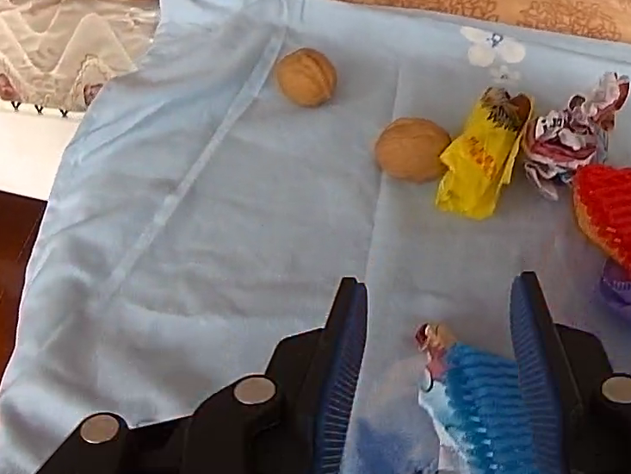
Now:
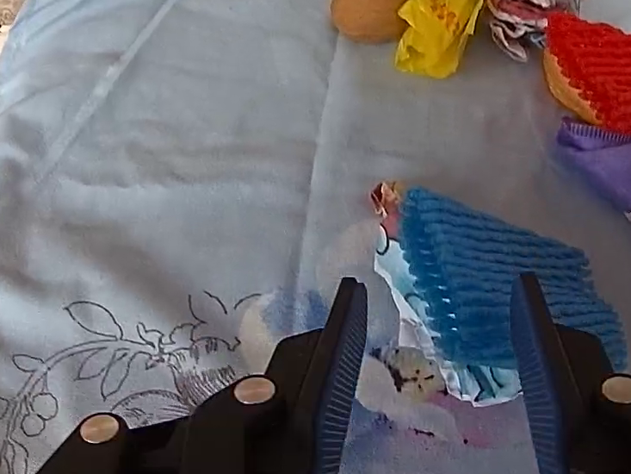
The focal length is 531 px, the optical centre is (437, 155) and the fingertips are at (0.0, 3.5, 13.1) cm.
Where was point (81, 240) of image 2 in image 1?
[147, 364]
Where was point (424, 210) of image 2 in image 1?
[468, 365]
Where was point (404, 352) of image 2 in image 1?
out of view
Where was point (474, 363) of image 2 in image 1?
out of view
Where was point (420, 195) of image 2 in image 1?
[464, 350]
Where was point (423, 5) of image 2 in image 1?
[462, 150]
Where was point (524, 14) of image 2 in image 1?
[556, 156]
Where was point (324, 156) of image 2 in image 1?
[371, 295]
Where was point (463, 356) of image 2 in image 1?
out of view
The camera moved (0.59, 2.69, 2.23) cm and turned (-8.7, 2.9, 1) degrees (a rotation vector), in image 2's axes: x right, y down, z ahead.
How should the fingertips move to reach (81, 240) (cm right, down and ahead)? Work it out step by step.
In image 1: (147, 364)
Lens distortion: too large to triangulate
Depth ~ 16.1 cm
Right of the camera ~ -13.0 cm
Down from the camera ~ 3.1 cm
From the fingertips = (right, down, depth) - fingertips = (-13.0, 3.1, 16.1) - (0.0, 3.5, 13.1) = (-13.0, -0.4, 3.0) cm
Between the fingers? no
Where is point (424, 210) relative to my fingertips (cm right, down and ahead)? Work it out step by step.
In image 1: (468, 365)
Lens distortion: too large to triangulate
Depth ~ 14.9 cm
Right of the camera = (x - centre x) * depth / focal length = (424 - 437) * 14.9 / 531 = -0.4 cm
Down from the camera = (y - centre y) * depth / focal length = (210 - 155) * 14.9 / 531 = 1.5 cm
From the fingertips = (right, down, depth) - fingertips = (-0.4, 1.5, 14.9) - (0.0, 3.5, 13.1) = (-0.4, -2.0, 1.8) cm
Between the fingers? no
